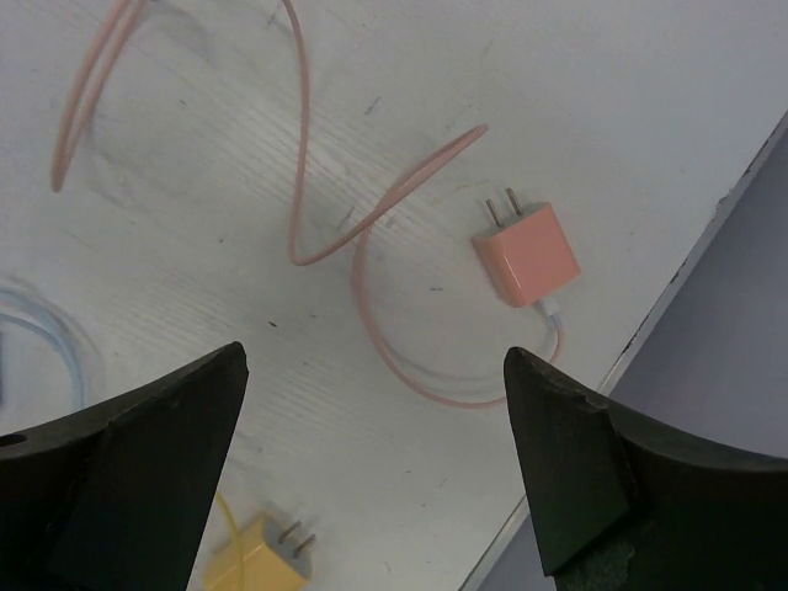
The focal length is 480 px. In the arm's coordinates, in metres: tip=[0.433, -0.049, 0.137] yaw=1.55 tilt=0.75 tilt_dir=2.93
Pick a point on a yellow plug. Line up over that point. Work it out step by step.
Yellow plug: pixel (277, 565)
Going straight down, the gripper lands at: (345, 299)
Gap right in the picture: about -0.039 m
Gap up in the picture: about -0.145 m
Picture right, in the arm's axes = (cos(yaw), sin(yaw)) = (cos(1.55), sin(1.55)) = (0.021, 1.000)
Picture up, in the arm's axes = (-sin(yaw), cos(yaw)) = (-1.000, 0.021)
Move = gap right * picture right + gap up * picture up = -0.039 * (0.021, 1.000) + (-0.145) * (-1.000, 0.021) = (0.144, -0.042) m
Goal = tip + move = (0.433, -0.049) + (0.144, -0.042) = (0.577, -0.091) m
Length of the move = sqrt(0.144^2 + (-0.042)^2) = 0.150 m
Already lined up (within 0.02 m)? 0.150 >= 0.02, so no
